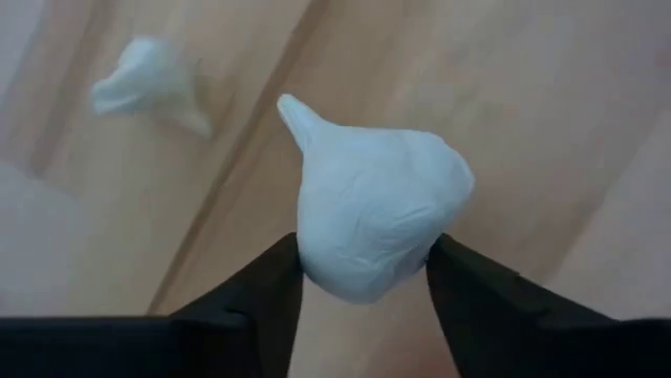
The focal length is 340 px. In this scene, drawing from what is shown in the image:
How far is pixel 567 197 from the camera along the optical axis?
137 millimetres

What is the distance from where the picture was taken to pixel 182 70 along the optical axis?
127 millimetres

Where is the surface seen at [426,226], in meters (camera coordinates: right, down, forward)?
(0.022, 0.009, 0.085)

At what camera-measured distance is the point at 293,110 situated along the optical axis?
0.12m

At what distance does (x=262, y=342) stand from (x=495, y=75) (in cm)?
12.6

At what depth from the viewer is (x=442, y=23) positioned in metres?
0.13

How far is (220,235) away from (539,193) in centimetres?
13.1

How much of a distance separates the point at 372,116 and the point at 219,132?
6.1 centimetres

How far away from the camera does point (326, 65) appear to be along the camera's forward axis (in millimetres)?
132

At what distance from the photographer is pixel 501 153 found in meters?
0.14

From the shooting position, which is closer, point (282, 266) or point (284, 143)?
point (282, 266)

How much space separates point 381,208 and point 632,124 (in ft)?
0.40

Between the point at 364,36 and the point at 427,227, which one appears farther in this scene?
the point at 364,36

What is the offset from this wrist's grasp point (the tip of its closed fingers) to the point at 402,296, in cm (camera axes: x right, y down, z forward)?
(1.7, 2.5, 3.3)

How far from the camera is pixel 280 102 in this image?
125mm

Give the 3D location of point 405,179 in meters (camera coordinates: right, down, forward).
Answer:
(0.017, -0.003, 0.087)

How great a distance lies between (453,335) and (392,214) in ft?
0.11

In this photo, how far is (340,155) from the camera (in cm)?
9.4

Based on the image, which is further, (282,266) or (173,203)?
(173,203)

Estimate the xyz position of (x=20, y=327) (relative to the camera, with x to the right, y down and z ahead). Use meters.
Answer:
(-0.033, 0.014, 0.035)

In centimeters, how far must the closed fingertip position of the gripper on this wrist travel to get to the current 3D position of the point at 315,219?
2.7

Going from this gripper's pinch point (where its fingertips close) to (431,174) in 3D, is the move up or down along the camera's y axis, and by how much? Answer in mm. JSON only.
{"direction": "up", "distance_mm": 24}

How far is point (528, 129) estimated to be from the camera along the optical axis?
13.4 cm

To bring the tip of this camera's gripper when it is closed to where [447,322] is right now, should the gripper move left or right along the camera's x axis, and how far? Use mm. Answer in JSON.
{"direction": "right", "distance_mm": 19}
